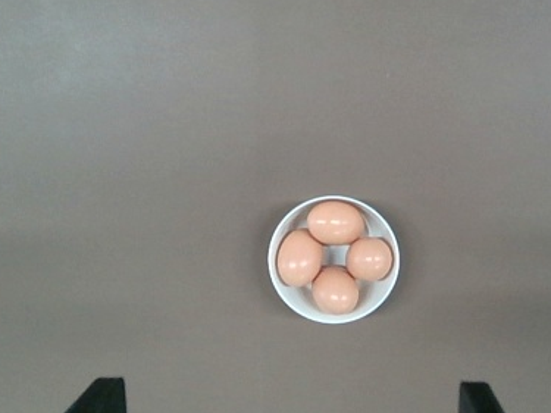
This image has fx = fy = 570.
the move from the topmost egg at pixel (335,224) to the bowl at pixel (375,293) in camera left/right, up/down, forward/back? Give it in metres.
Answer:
right by 0.037m, down by 0.066m, forward by 0.022m
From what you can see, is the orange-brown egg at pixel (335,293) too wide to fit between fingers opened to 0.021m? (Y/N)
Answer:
Y
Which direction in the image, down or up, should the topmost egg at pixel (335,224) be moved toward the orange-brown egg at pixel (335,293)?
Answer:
down
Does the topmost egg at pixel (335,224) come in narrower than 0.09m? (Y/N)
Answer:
Y
